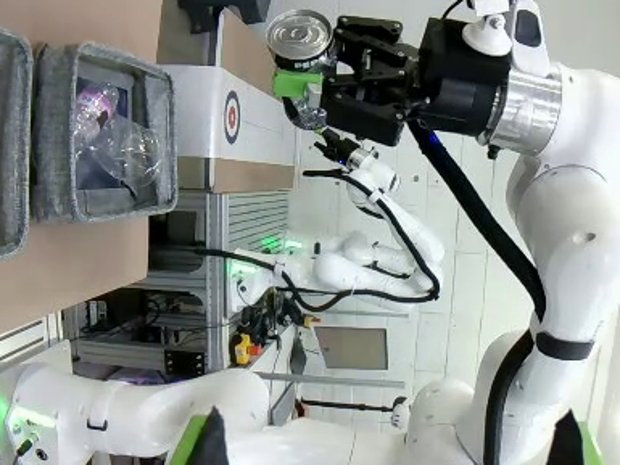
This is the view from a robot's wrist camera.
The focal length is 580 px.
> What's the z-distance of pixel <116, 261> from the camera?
roughly 90.4 cm
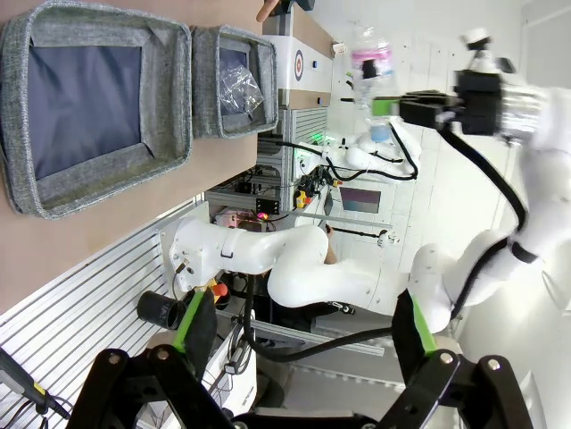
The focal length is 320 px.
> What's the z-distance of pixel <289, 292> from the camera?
roughly 70.6 cm
